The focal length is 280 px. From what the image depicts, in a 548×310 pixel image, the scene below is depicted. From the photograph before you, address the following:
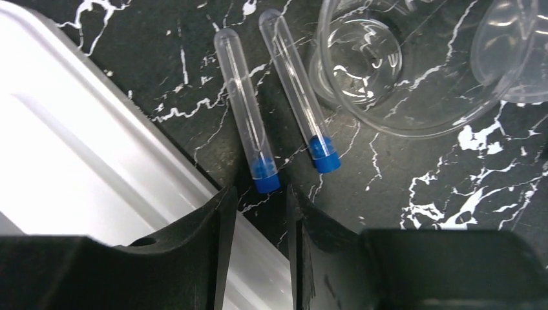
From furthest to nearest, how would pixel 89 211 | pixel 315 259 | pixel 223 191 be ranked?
pixel 89 211 → pixel 223 191 → pixel 315 259

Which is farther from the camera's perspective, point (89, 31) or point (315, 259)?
point (89, 31)

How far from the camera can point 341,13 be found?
0.14 metres

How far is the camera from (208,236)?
0.307ft

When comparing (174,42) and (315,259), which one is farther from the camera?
(174,42)

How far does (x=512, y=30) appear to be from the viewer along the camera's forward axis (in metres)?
0.13

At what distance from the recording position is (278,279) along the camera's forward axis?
0.16 meters

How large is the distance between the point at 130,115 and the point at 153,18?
2.00 inches

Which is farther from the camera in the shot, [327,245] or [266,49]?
[266,49]

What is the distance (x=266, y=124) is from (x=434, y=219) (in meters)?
0.11

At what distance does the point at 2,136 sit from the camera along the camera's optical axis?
0.476 feet

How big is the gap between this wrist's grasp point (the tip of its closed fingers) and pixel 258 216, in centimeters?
2.1

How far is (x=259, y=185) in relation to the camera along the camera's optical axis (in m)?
0.15

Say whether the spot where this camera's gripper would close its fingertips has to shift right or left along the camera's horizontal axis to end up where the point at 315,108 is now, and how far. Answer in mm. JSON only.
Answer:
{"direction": "right", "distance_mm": 29}

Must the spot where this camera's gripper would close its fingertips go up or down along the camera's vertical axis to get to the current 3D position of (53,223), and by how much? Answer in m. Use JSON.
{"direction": "down", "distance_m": 0.019}

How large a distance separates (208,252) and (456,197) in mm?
139

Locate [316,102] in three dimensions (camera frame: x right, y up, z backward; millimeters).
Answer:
(22, 29, -146)

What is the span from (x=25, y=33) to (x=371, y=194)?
0.639ft

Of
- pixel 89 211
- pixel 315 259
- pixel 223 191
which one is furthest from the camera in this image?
pixel 89 211

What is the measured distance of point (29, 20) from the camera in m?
0.14

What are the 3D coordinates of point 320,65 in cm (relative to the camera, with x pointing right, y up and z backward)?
(2.3, 4.7, -14.3)

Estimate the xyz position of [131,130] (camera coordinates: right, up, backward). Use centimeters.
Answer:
(-7.4, 1.4, -14.5)

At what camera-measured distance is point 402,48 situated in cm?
13.9

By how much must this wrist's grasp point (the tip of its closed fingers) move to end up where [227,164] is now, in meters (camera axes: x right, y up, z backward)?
(-0.019, 0.014, -0.007)

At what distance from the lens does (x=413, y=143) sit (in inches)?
5.89

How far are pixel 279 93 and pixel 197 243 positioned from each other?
9.2 centimetres

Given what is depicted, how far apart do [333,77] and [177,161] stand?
93 mm
